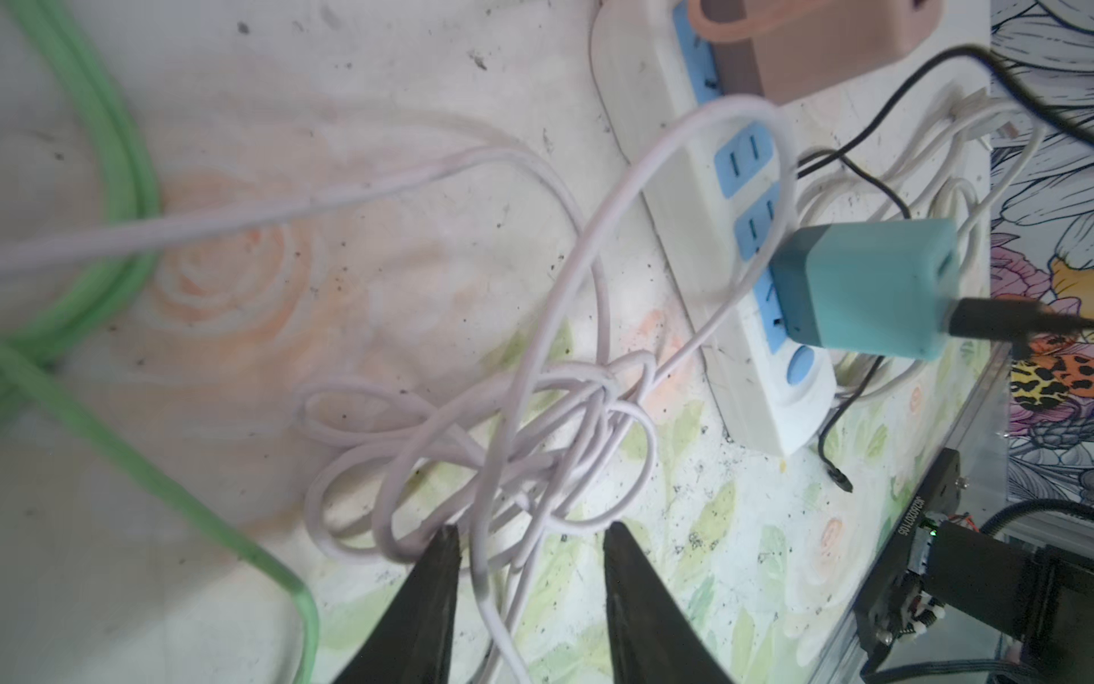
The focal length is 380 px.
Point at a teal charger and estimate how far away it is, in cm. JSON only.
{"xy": [864, 279], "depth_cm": 12.5}
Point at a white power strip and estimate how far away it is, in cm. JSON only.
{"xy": [712, 191], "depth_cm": 13.0}
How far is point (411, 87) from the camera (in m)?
0.107
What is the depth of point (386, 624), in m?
0.065
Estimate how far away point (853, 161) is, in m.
0.233
